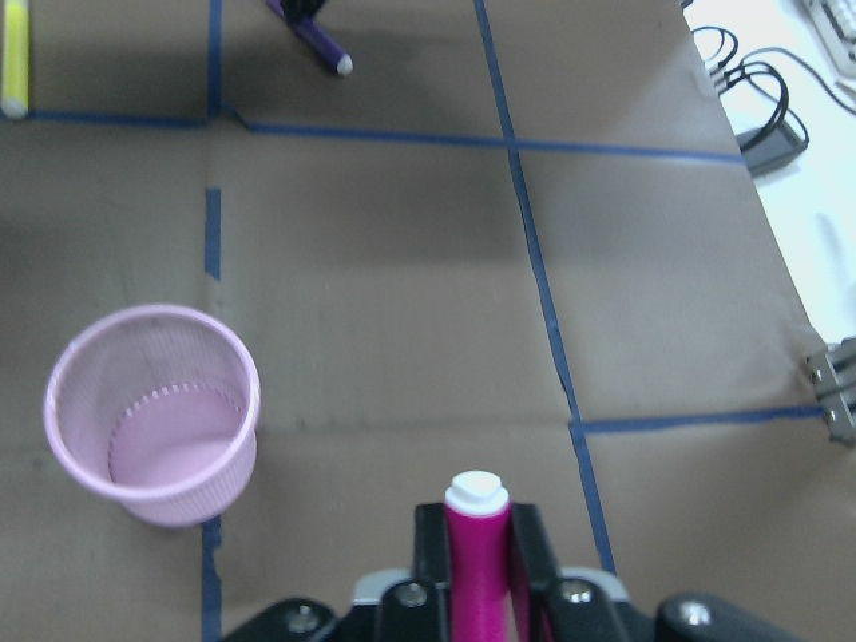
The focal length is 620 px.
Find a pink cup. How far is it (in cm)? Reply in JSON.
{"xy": [153, 393], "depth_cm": 36.3}
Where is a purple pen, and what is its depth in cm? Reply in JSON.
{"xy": [337, 59], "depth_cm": 50.9}
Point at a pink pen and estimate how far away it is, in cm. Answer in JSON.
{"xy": [476, 498], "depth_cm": 14.3}
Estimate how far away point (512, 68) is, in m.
0.569
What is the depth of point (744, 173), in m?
0.580
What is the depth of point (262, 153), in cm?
46.4
